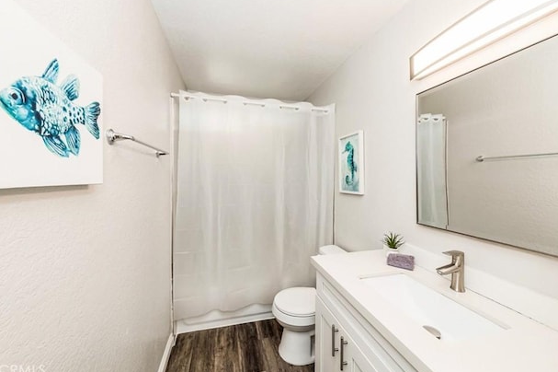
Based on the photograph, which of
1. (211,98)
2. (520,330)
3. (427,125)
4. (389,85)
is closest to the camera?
(520,330)

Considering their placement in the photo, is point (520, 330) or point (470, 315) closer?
point (520, 330)

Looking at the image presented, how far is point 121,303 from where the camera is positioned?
0.90 metres

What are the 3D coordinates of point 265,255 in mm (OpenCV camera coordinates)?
(-126, 637, 1986)

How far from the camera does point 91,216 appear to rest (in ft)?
2.30

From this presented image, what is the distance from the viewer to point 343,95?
6.15ft

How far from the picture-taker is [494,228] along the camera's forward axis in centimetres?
85

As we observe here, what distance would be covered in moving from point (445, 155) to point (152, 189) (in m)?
1.60

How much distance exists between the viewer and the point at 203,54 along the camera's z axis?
1706mm

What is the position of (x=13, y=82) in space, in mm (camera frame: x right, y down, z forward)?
(-510, -199, 409)

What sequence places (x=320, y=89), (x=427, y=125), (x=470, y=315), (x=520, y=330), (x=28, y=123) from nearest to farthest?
(x=28, y=123) → (x=520, y=330) → (x=470, y=315) → (x=427, y=125) → (x=320, y=89)

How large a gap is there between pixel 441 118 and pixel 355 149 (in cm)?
68

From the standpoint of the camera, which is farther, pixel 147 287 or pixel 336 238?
pixel 336 238

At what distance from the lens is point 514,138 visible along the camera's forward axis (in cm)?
79

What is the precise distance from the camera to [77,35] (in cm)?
61

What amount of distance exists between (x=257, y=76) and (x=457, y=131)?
1.69m

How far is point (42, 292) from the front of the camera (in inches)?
20.6

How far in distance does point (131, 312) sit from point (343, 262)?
1064 millimetres

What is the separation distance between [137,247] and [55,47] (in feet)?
2.82

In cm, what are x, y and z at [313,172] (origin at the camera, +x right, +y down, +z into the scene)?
(32, -13, 202)

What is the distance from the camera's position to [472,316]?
2.63ft

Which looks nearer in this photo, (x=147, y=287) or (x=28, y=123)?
(x=28, y=123)

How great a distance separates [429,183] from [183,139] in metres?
1.72
